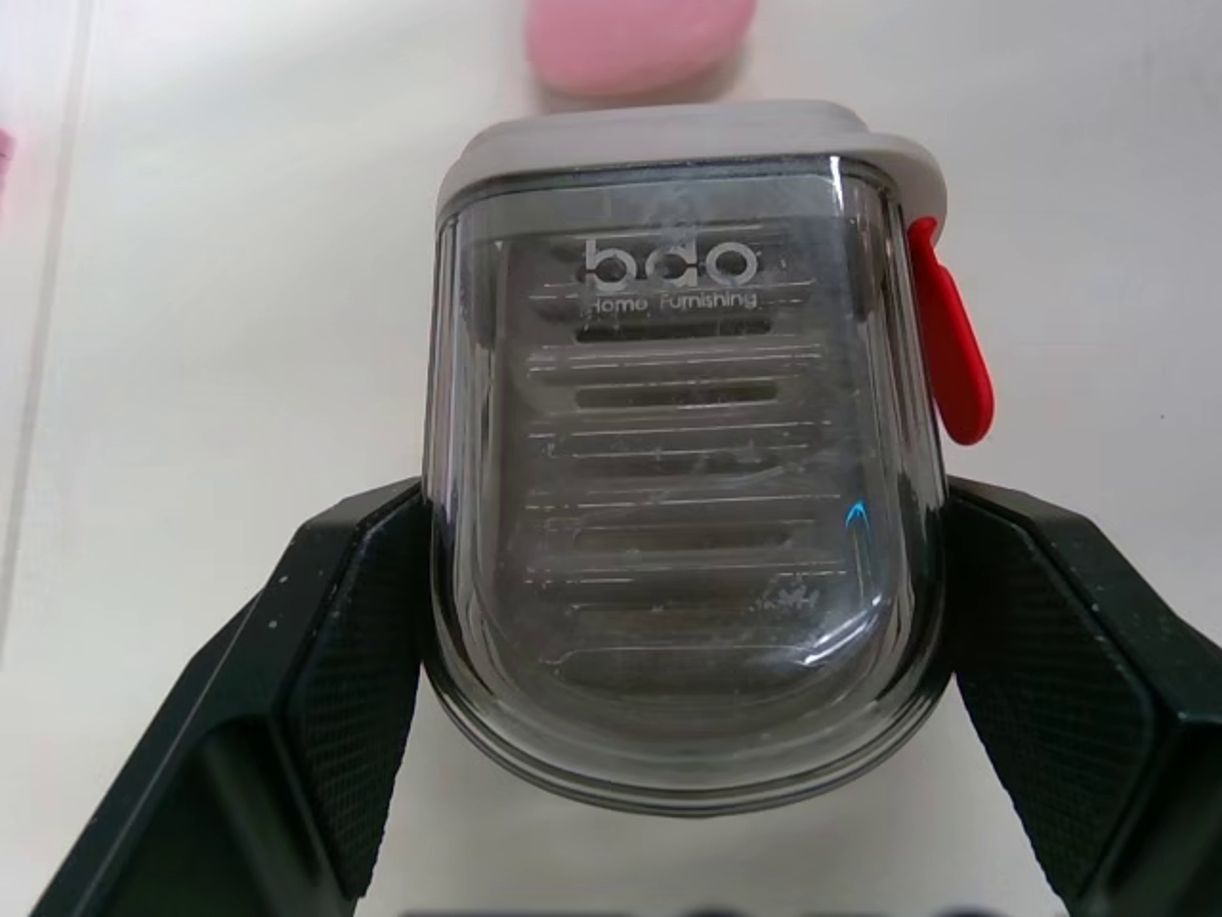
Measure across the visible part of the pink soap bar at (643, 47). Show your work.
Physical size ≈ 4.7 cm
Opposite edges: (527, 47), (736, 47)
Apparent size = 736 - 527 = 209 px
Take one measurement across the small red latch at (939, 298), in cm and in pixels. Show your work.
Physical size ≈ 3.2 cm
Opposite edges: (920, 221), (975, 441)
Apparent size = √((975 - 920)² + (441 - 221)²) = 227 px
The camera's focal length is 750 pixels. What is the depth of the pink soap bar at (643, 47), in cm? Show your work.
Depth = focal length × physical size / apparent size = 750 × 4.7 / 209 = 16.9 cm
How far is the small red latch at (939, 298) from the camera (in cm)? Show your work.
Depth = focal length × physical size / apparent size = 750 × 3.2 / 227 = 10.6 cm
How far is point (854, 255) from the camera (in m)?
0.094
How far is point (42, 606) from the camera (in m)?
0.170
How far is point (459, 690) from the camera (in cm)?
8.7
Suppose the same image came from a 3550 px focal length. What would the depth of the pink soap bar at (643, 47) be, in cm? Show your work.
Depth = focal length × physical size / apparent size = 3550 × 4.7 / 209 = 79.8 cm
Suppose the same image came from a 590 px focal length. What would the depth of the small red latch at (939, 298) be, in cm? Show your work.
Depth = focal length × physical size / apparent size = 590 × 3.2 / 227 = 8.3 cm
